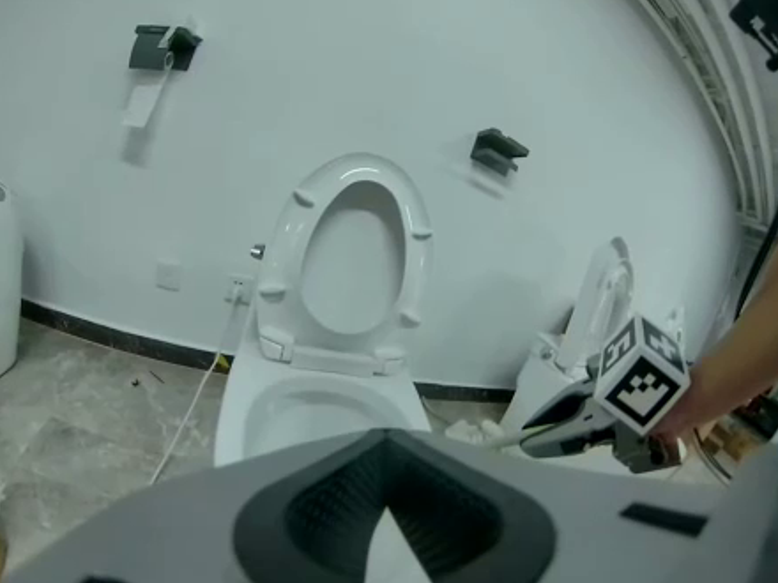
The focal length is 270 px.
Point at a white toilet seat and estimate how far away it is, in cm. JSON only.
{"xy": [342, 283], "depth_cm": 57.4}
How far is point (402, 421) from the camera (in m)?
0.483
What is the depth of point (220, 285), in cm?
80.5
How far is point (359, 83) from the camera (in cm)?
68.8
